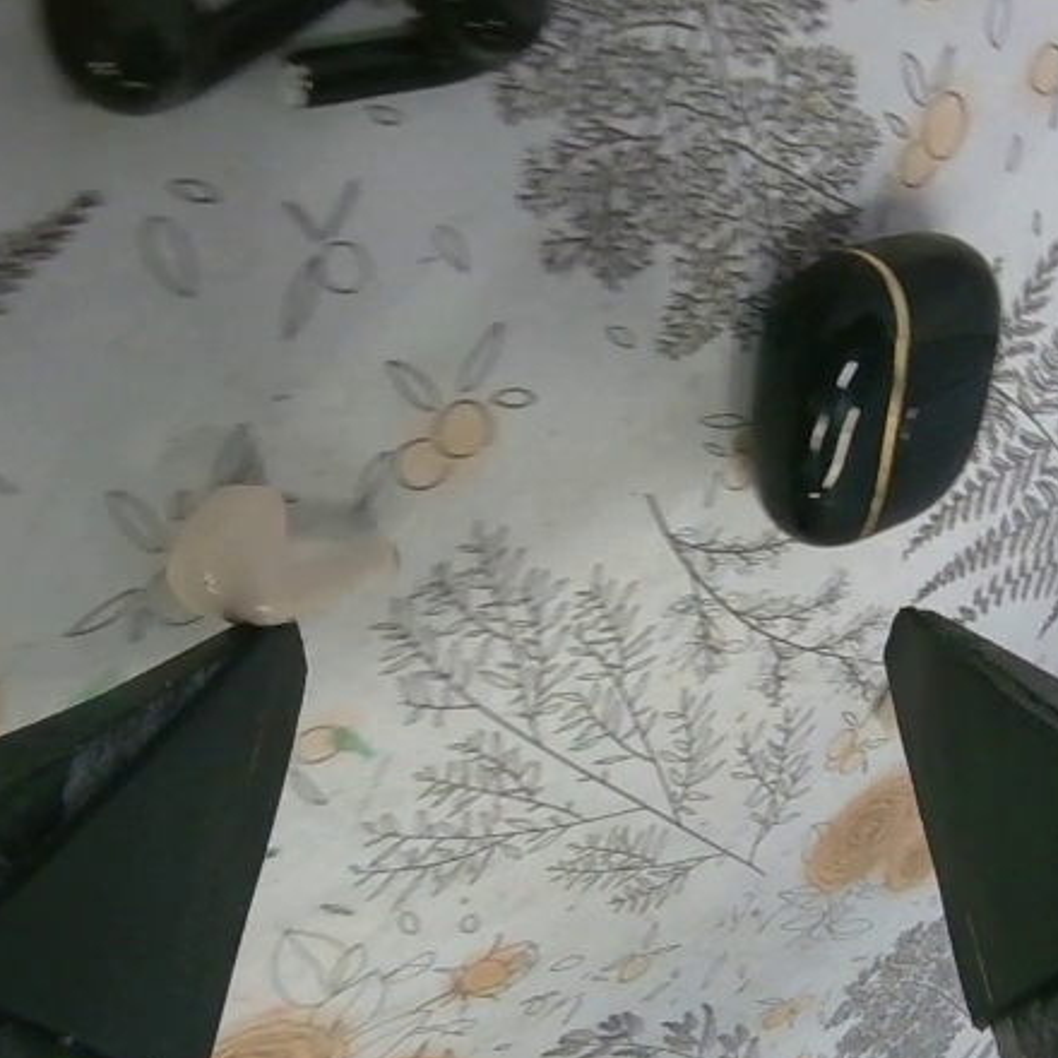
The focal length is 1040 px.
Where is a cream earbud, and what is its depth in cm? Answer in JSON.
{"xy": [253, 571], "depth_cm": 14.5}
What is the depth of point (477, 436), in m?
0.156
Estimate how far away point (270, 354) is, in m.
0.133
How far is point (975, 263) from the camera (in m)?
0.168
